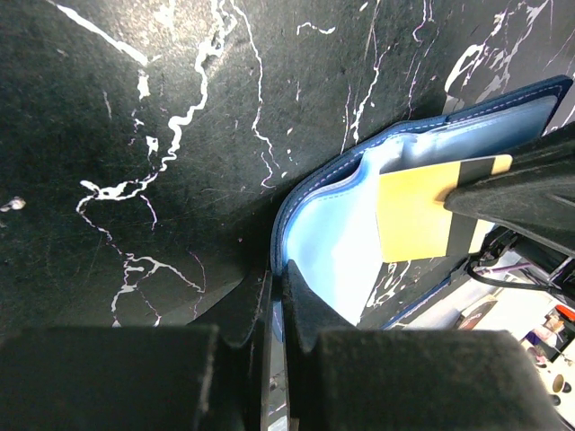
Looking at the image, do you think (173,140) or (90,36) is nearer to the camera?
(90,36)

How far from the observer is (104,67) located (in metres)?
0.070

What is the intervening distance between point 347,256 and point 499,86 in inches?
4.64

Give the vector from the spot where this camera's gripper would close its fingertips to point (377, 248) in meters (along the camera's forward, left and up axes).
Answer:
(0.030, -0.051, 0.004)

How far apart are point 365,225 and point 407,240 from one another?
4.1cm

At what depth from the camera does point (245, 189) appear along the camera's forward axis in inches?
4.54

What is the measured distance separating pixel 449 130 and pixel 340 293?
8.6 centimetres

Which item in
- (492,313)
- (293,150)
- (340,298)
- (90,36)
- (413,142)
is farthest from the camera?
(492,313)

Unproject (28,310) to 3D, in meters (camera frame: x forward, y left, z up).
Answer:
(0.095, 0.069, -0.025)

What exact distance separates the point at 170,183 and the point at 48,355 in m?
0.068

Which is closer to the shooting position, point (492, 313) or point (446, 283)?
point (446, 283)

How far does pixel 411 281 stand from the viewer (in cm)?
31.4

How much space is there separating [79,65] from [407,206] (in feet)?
0.453

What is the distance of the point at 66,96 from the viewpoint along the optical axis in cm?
6.9

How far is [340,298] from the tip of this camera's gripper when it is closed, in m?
0.042

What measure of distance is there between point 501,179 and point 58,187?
0.501 ft

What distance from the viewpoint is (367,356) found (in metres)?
0.032

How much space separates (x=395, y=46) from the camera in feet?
0.375

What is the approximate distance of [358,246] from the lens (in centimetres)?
15.7

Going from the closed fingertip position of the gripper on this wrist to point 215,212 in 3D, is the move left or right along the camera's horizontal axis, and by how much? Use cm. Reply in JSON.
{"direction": "left", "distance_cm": 1.9}

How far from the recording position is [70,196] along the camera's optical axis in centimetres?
8.2

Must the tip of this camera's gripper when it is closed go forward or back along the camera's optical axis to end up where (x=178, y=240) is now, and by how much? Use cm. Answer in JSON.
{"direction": "back", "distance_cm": 3.8}

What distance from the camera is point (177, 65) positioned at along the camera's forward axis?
78mm

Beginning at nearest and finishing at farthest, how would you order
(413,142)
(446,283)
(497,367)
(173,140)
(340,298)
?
(497,367) < (173,140) < (413,142) < (340,298) < (446,283)

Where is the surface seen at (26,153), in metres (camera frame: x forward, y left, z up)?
(0.071, 0.052, 0.013)

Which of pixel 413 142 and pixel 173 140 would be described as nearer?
pixel 173 140

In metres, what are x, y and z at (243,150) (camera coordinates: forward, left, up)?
(0.105, 0.011, 0.020)
